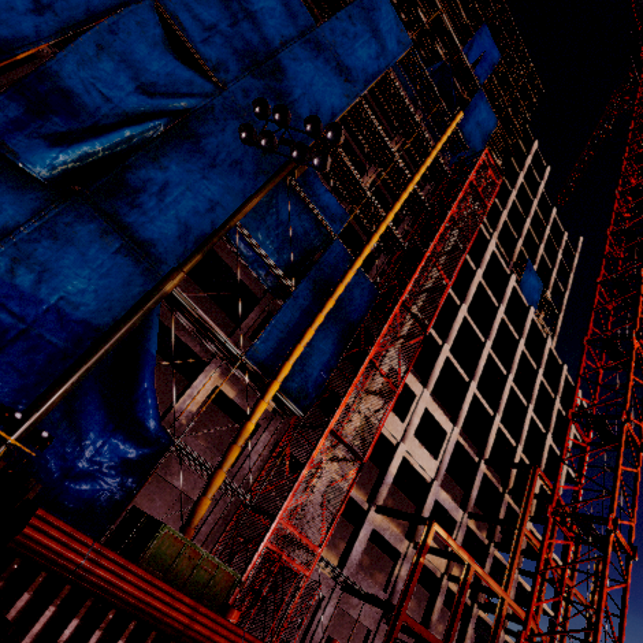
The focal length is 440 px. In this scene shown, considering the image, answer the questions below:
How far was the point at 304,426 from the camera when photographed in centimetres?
1983

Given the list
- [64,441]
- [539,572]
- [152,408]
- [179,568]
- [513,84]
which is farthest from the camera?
[513,84]

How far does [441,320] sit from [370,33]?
2005 centimetres

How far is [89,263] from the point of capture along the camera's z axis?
1458 cm

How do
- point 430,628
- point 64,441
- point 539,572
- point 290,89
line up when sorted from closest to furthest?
1. point 64,441
2. point 539,572
3. point 290,89
4. point 430,628

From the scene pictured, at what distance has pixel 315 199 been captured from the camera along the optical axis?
839 inches

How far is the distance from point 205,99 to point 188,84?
0.81m

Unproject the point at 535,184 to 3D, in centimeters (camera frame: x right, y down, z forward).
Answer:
(2766, -1774, 5486)

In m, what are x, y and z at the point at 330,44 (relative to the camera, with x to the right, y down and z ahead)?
(0.53, -14.88, 23.33)

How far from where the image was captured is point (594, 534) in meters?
18.1

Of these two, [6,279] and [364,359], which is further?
[364,359]

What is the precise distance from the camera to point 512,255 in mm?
46671

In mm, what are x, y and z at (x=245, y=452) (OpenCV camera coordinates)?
(-3257, 5679, 19338)

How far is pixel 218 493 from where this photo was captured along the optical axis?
18335 millimetres

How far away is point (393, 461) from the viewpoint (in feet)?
81.7

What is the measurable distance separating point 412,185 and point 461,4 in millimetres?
33805

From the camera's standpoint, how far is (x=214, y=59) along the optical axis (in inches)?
731

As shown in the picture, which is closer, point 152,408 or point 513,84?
point 152,408

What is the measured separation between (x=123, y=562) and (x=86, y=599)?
2.70ft

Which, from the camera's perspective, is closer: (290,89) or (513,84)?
(290,89)

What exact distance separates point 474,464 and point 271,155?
24659mm

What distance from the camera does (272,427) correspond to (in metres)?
20.2

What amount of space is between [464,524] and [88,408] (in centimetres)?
2449
